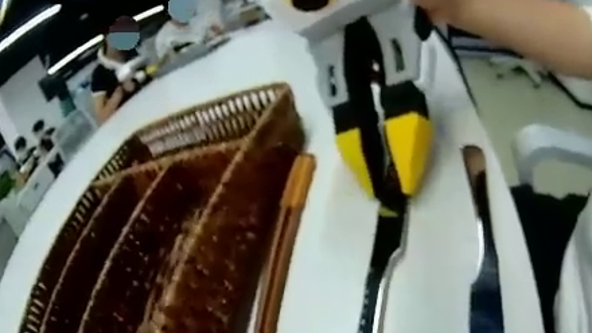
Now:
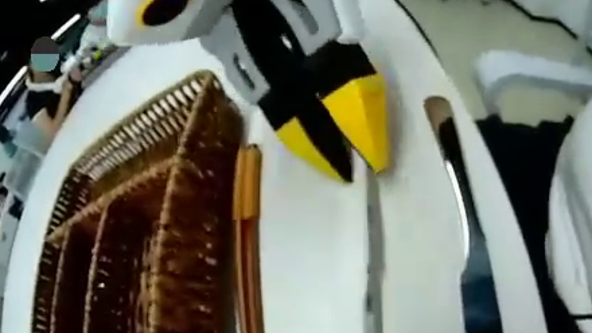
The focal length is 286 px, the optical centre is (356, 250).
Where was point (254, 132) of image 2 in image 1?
[314, 145]
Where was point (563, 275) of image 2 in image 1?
[566, 326]
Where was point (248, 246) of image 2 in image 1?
[287, 230]
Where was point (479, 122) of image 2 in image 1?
[512, 186]
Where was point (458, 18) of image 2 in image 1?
[511, 95]
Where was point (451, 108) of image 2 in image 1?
[484, 159]
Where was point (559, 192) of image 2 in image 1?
[571, 250]
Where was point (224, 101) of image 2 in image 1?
[293, 114]
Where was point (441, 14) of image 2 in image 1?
[494, 88]
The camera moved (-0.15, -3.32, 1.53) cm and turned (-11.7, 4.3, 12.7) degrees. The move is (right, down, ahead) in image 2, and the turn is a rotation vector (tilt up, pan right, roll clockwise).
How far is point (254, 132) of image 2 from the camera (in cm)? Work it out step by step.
In image 1: (314, 145)
Lens distortion: too large to triangulate
Depth by eye ≈ 19.2 cm
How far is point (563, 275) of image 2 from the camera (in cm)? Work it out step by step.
In image 1: (566, 326)
Lens distortion: too large to triangulate
Depth by eye ≈ 20.8 cm
